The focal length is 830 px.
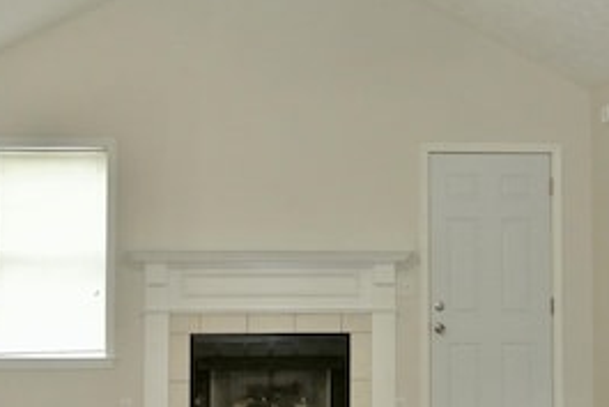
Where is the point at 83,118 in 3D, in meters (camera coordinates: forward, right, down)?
(5.48, -1.44, -0.55)

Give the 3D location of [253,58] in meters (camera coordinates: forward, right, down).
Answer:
(5.55, -0.33, -0.96)

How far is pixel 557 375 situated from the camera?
5.49 m

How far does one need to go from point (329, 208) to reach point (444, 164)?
83 cm

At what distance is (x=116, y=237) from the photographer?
542 cm

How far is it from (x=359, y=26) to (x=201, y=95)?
45.6 inches

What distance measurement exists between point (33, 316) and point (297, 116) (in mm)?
2153

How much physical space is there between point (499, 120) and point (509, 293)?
116 cm

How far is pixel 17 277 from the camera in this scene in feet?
17.8

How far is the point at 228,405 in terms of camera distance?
547cm

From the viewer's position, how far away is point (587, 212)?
554cm

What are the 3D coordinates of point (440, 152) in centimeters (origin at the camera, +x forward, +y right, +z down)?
(553, 91, -34)

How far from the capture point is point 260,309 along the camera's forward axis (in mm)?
5377

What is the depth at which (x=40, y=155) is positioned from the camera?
5506 millimetres

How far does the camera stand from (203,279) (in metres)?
5.38

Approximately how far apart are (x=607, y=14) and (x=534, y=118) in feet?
4.09

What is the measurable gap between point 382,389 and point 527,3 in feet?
8.46

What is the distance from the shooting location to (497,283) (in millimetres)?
5501
